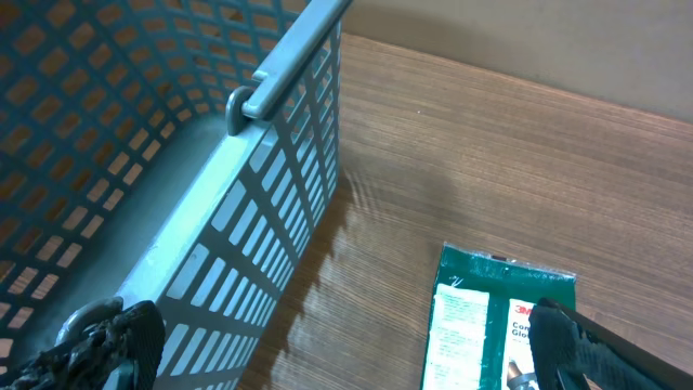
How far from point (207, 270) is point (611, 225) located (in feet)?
1.387

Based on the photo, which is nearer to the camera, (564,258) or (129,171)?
(564,258)

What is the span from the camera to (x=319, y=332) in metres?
0.370

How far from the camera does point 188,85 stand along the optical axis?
42.3 cm

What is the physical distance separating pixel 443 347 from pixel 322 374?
123mm

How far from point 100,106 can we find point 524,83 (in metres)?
0.526

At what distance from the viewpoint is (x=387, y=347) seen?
1.169 ft

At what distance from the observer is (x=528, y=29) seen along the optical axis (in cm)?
44.1

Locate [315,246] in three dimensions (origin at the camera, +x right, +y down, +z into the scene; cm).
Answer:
(-3.8, 5.9, 41.5)

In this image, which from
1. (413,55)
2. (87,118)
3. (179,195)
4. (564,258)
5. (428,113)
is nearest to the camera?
(87,118)

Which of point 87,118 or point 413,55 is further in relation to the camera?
point 413,55

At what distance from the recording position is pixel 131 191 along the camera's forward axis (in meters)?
0.429

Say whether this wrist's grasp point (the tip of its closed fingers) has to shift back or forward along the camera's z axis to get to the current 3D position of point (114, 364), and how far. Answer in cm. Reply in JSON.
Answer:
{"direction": "back", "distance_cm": 2.9}

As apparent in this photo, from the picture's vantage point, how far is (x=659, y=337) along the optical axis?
0.335m

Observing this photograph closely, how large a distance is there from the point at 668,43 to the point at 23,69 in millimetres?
629

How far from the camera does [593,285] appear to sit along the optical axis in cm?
36.2

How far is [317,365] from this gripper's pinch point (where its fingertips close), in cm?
29.6

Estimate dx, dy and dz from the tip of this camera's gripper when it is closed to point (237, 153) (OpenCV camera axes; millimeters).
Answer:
(-47, -52, 57)

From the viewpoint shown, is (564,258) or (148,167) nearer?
(564,258)

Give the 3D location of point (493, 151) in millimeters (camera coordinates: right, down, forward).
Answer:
(186, -58, 449)

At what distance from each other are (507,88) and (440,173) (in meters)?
0.173

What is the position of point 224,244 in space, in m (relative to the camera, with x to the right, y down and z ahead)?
(-0.065, 0.025, 0.185)

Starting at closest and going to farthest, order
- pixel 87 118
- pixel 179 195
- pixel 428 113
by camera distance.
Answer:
pixel 87 118 → pixel 179 195 → pixel 428 113

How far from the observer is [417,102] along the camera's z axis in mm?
498

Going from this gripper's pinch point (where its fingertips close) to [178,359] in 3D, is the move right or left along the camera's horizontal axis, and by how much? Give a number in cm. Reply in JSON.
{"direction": "left", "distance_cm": 8.7}

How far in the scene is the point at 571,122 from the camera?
45.6cm

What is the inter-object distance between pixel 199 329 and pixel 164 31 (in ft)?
1.026
